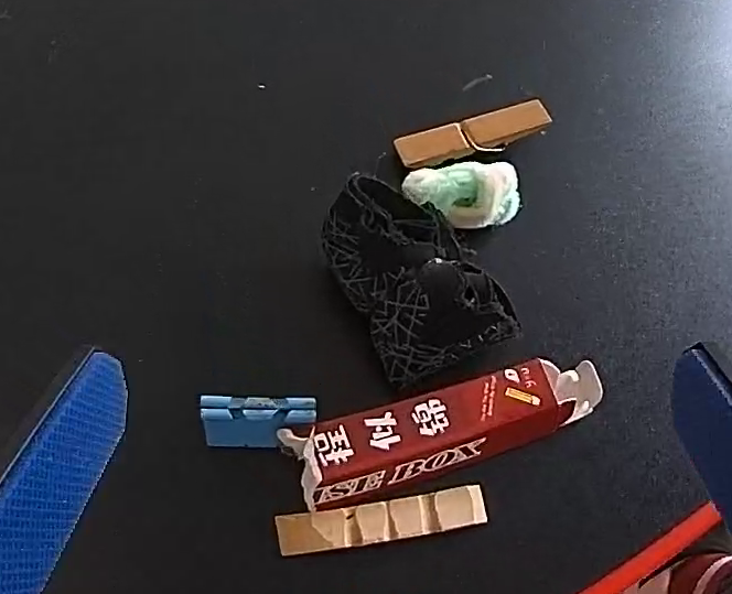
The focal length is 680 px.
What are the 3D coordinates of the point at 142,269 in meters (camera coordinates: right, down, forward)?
(-0.073, -0.007, 0.213)

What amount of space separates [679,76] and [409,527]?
22.5 cm

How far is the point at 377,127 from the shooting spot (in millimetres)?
245

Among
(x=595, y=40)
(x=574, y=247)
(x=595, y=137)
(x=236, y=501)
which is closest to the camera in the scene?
(x=236, y=501)

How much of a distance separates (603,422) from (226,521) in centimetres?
11.9

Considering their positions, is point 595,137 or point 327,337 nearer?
point 327,337

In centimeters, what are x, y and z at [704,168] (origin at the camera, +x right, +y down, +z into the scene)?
(14.0, -4.9, 25.2)

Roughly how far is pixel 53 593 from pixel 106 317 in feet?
0.29

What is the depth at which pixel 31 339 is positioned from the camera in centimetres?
20.0

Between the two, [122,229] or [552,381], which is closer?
[552,381]

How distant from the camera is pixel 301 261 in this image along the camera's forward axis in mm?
221

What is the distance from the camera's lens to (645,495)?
0.20 metres

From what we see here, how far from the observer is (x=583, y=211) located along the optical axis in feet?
0.78

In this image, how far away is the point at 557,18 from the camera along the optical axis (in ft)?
0.91

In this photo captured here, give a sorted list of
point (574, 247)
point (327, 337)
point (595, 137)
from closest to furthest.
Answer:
1. point (327, 337)
2. point (574, 247)
3. point (595, 137)

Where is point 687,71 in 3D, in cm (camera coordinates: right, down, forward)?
(14.8, -9.9, 27.4)

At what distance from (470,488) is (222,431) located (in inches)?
2.87

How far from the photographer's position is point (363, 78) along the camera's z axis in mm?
253

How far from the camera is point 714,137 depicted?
25.9 centimetres

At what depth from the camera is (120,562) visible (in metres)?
0.18

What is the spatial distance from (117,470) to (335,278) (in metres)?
0.09

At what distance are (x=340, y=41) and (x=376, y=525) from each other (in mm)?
184
